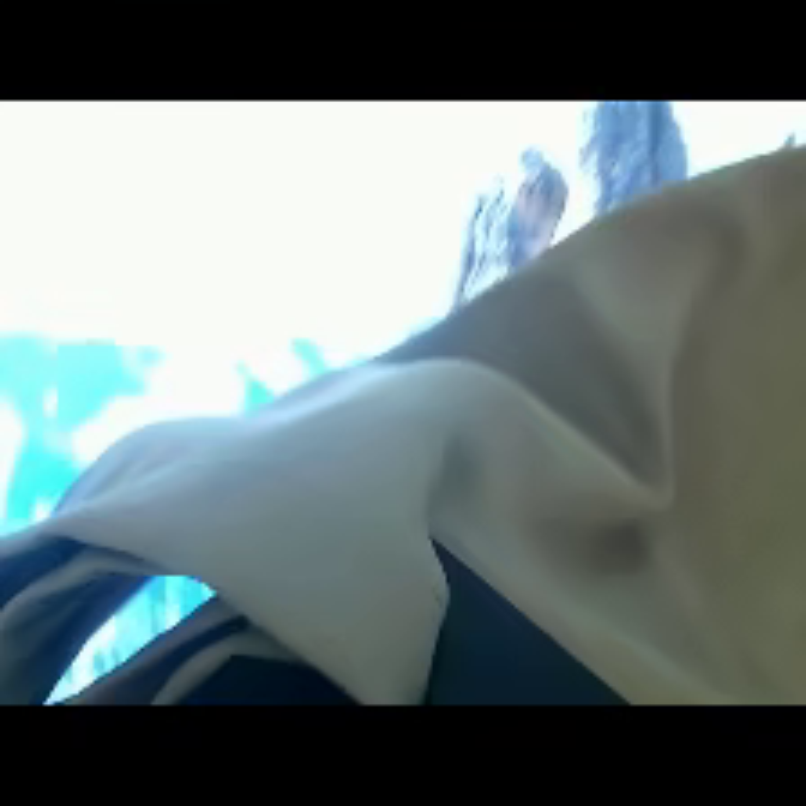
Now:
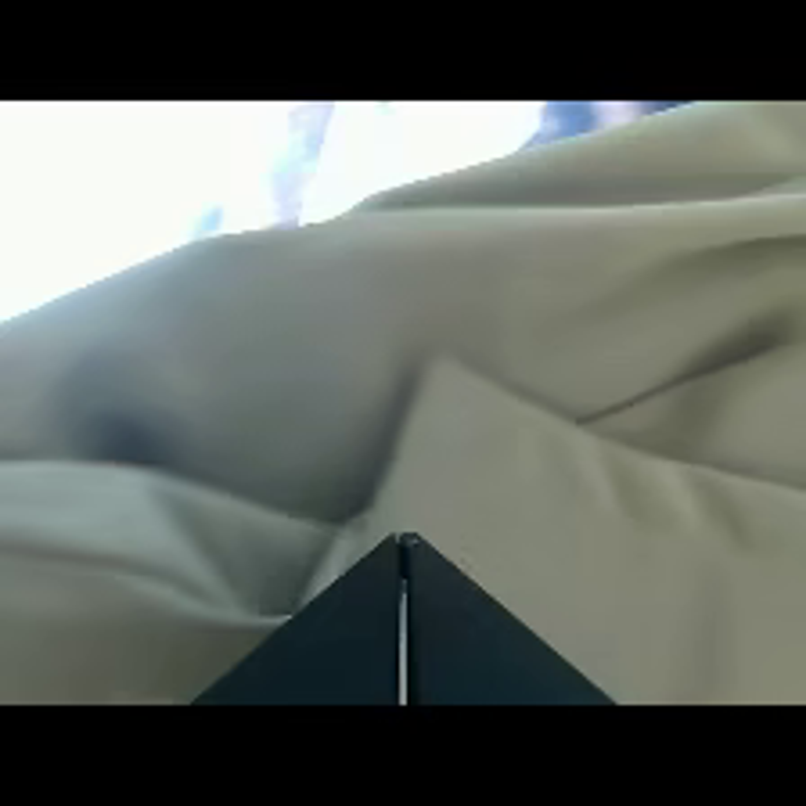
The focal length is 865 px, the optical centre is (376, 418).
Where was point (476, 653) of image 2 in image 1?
on the gripper
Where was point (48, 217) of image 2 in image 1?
[593, 166]
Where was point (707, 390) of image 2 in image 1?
out of view
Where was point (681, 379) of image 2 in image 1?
out of view
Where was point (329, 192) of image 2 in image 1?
[734, 148]
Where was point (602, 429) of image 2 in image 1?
out of view
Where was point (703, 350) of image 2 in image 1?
out of view
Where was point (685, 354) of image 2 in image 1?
out of view
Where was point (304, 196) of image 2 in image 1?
[720, 151]
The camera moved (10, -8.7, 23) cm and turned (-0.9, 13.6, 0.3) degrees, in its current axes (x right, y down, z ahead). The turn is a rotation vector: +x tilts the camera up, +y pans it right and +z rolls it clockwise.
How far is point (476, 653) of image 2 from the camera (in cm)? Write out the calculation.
Same point in image 1: it moves with the camera, so can't triangulate
Estimated depth: about 11.2 cm
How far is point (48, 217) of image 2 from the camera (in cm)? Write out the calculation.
Same point in image 1: (593, 166)
Lens distortion: small
Corrected for the turn = (593, 166) rotated by (0.9, -13.6, -0.3) degrees = (382, 158)
Parallax in x = 382 - 48 = 334 px
Pixels from centre = 382 - 376 = 6 px
Depth = (focal length * move right - pixels from centre * move ahead) / parallax = (865 * 10 - 6 * 23) / 334 = (8650 - 138) / 334 = 8512 / 334 = 25.5 cm
